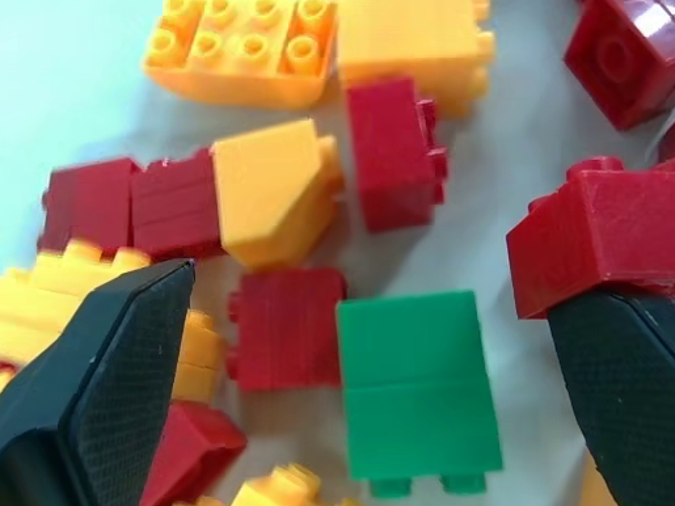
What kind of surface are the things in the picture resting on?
A smooth, pale surface

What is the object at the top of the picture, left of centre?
It is an orange-yellow toy building brick.

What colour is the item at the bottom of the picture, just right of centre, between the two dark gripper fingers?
It is green.

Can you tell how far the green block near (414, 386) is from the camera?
10.4 cm.

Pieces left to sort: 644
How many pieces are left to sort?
644 pieces

